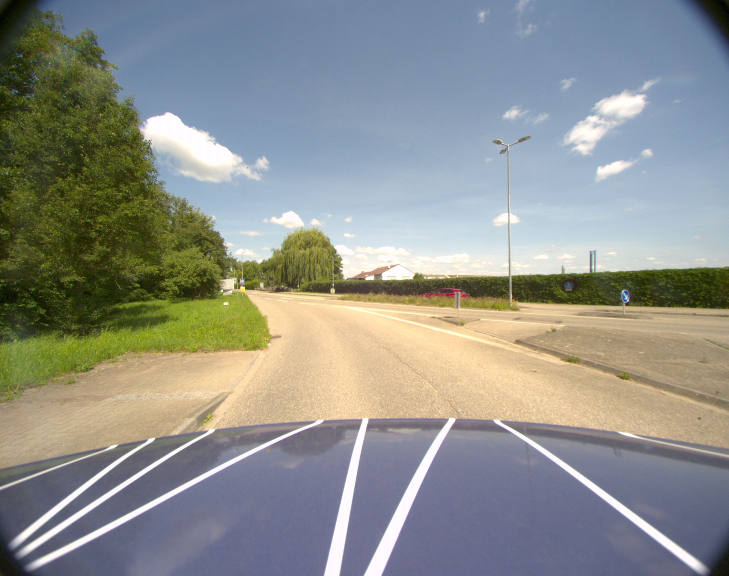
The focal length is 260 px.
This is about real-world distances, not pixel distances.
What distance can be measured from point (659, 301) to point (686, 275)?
6.60ft

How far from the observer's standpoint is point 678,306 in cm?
1659

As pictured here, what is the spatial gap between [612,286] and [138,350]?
26.5 metres

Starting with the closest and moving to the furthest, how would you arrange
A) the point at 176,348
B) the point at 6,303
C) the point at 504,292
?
the point at 176,348 → the point at 6,303 → the point at 504,292

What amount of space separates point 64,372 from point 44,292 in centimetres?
1136

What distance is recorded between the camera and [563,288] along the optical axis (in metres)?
20.8

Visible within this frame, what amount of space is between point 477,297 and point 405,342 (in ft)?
48.5

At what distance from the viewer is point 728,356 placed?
19.7ft

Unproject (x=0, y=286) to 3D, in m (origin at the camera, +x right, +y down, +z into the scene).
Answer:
(-15.08, -0.20, 10.56)

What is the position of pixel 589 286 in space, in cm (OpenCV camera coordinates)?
(1698, -31, 1942)

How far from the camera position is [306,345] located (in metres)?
7.70

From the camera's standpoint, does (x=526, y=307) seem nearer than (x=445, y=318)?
No

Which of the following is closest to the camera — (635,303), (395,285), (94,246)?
(94,246)

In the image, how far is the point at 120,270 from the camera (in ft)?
30.4

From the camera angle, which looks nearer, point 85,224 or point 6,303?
point 85,224

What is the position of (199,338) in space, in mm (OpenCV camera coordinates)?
(-5247, 1494, 8061)

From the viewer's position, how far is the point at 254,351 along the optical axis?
6.69 m

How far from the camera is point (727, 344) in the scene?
7.20m

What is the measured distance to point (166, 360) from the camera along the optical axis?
5971 millimetres

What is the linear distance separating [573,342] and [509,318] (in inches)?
244

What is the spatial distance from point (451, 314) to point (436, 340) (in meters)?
7.52

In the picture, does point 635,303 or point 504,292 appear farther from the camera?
point 504,292

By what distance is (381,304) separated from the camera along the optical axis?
21.7 meters
